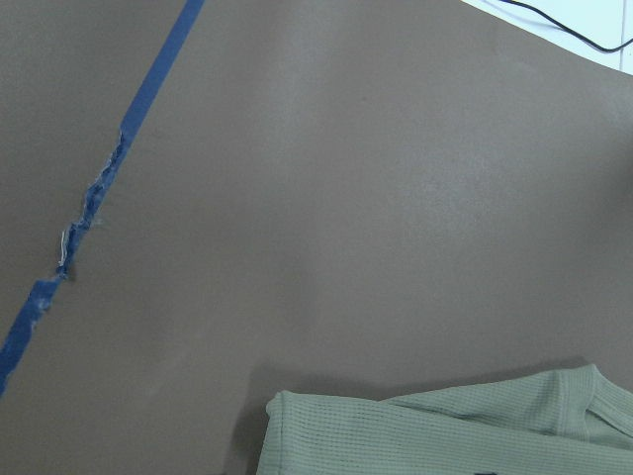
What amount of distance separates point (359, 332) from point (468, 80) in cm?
19.7

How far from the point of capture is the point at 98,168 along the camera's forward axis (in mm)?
246

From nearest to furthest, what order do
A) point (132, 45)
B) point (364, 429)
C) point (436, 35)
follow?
1. point (364, 429)
2. point (132, 45)
3. point (436, 35)

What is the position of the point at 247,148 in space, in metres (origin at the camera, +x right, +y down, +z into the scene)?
(-0.041, -0.053, 0.269)

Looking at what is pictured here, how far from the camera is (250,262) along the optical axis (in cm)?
25.0

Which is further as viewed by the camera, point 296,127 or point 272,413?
point 296,127

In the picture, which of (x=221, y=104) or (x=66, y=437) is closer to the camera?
(x=66, y=437)

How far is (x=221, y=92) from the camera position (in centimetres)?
27.6

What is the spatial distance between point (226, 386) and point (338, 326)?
0.067m

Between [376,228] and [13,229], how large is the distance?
0.192 m

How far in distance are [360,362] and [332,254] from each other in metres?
0.061

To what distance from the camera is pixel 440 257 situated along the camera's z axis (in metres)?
0.279

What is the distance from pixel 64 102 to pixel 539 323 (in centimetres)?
30.4

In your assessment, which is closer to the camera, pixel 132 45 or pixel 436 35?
pixel 132 45

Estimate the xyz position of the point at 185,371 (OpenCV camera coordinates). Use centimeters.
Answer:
(-6.5, 6.5, 22.7)

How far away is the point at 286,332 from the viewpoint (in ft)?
0.801

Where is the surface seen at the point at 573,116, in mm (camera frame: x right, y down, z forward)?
(189, -92, 339)

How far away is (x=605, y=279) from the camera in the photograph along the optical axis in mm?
304

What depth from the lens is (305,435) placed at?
23.0cm

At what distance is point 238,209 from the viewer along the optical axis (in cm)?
25.8

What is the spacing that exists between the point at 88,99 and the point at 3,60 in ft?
0.161

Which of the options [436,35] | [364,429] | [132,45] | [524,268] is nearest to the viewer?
[364,429]

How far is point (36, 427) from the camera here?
0.205 m
